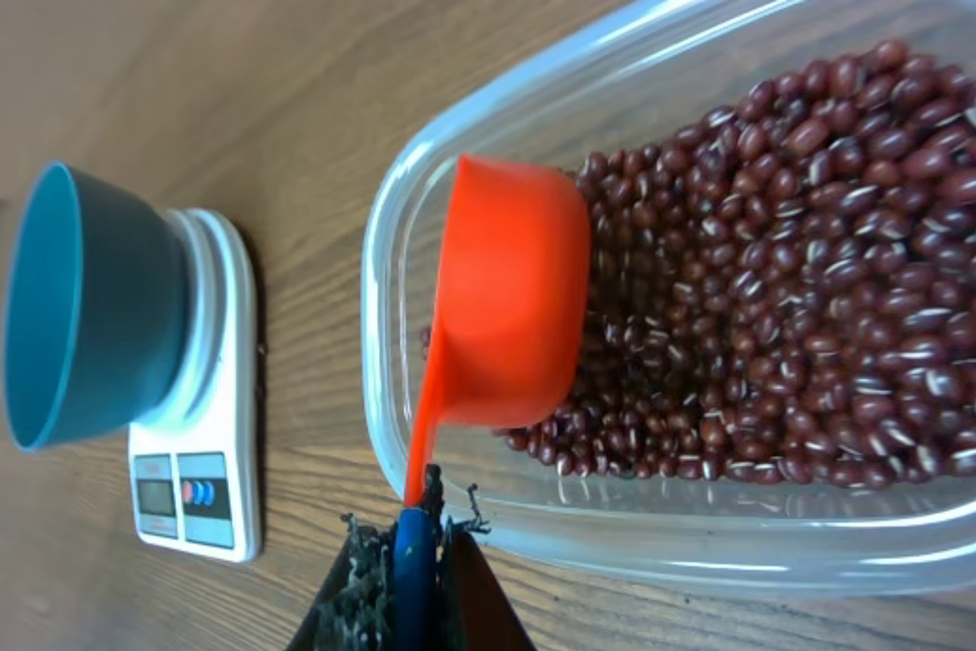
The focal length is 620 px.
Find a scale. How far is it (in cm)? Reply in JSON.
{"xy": [195, 491], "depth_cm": 37.0}
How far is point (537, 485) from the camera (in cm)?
18.8
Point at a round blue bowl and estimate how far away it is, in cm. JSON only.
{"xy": [99, 283], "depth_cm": 30.0}
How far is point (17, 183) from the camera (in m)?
0.91
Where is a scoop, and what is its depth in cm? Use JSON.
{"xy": [518, 225], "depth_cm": 12.3}
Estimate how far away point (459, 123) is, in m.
0.17
